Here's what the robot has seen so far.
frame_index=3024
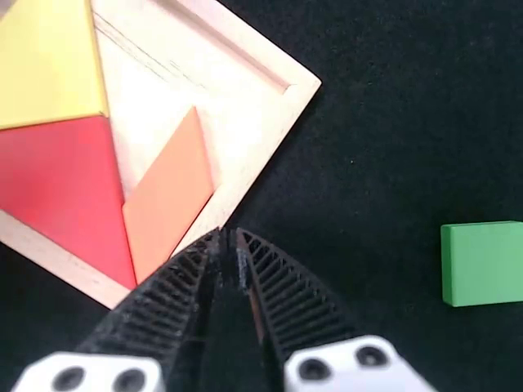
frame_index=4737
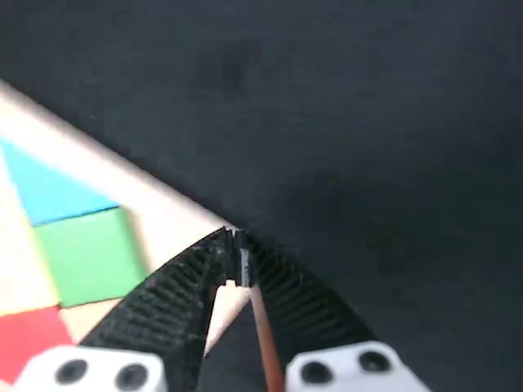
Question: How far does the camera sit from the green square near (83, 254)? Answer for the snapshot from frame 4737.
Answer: 144mm.

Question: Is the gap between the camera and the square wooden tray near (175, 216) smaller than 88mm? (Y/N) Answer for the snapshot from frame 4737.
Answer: N.

